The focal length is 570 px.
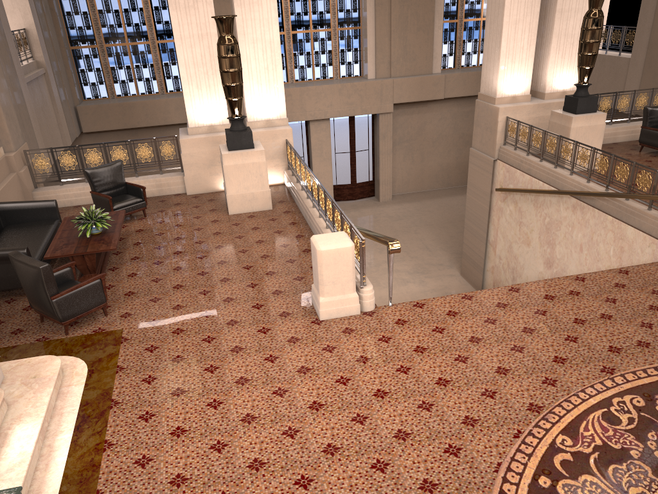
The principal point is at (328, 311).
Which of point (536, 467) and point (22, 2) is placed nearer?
point (536, 467)

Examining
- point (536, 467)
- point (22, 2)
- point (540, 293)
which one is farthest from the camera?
point (22, 2)

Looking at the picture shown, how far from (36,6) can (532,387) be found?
45.5 ft

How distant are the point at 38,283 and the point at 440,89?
1435cm

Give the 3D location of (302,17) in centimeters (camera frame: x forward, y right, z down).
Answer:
(1604, -74, -835)

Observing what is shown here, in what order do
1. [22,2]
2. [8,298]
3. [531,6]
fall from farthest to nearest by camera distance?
1. [22,2]
2. [531,6]
3. [8,298]

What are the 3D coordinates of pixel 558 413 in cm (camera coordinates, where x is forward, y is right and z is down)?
(453, 184, 81)

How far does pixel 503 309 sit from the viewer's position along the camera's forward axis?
236 inches

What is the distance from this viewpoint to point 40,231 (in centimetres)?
758

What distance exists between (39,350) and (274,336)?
239 cm

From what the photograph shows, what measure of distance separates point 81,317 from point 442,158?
49.3 ft

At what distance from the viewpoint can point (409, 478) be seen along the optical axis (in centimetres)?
401

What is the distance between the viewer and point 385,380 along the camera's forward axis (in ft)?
16.5

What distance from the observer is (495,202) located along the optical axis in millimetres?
11364

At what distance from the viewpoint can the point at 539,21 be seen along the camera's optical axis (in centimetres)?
1082

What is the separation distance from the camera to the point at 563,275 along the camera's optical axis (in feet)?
31.2

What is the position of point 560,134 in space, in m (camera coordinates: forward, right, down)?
(10.01, 4.08, -3.14)

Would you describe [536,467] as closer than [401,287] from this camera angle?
Yes

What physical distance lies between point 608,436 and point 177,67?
15388mm

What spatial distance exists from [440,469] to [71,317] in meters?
4.10

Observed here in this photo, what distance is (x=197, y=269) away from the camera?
23.9ft

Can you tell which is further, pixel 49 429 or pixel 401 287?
pixel 401 287

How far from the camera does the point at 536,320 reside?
18.9ft
